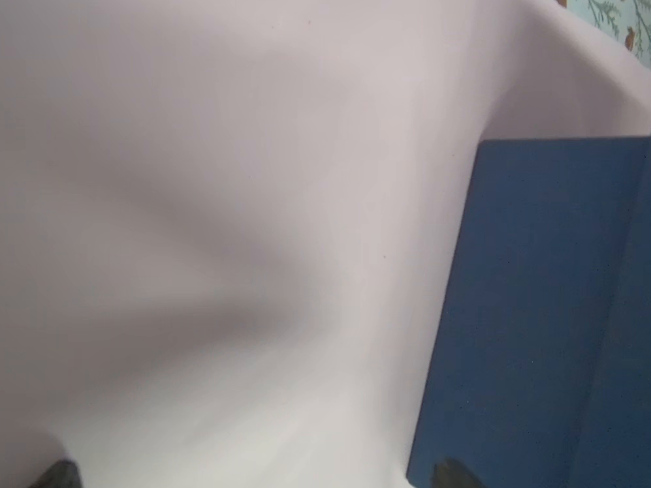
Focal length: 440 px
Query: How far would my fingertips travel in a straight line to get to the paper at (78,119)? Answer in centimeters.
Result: 8.1 cm
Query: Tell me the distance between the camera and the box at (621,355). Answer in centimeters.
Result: 12.2 cm
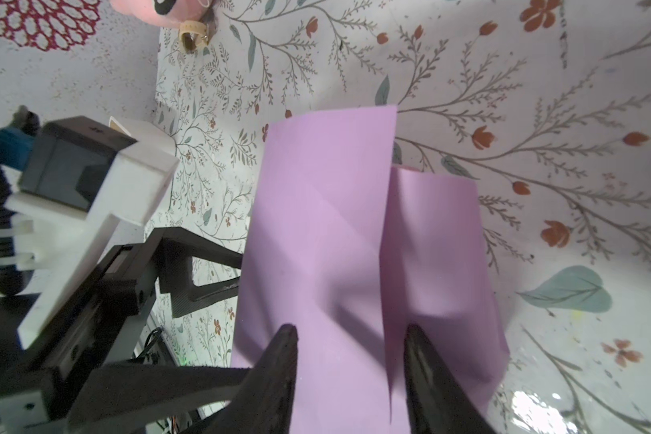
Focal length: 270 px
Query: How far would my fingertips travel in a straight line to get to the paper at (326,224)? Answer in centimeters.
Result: 3.9 cm
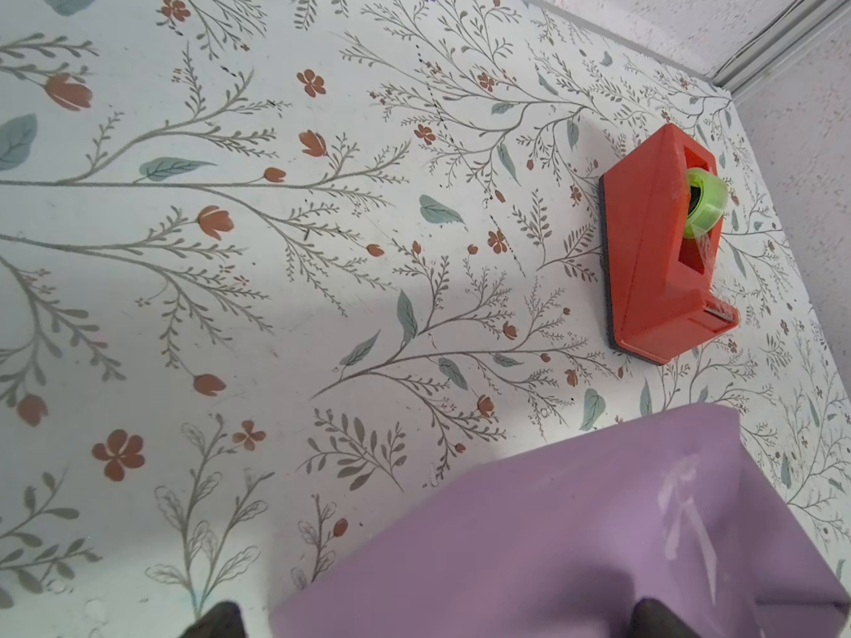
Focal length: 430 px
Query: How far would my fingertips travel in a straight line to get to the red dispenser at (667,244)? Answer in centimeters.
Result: 29.2 cm
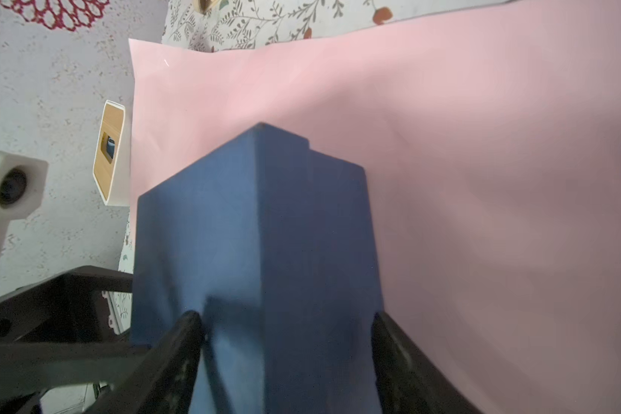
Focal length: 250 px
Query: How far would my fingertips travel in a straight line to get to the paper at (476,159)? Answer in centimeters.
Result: 9.7 cm
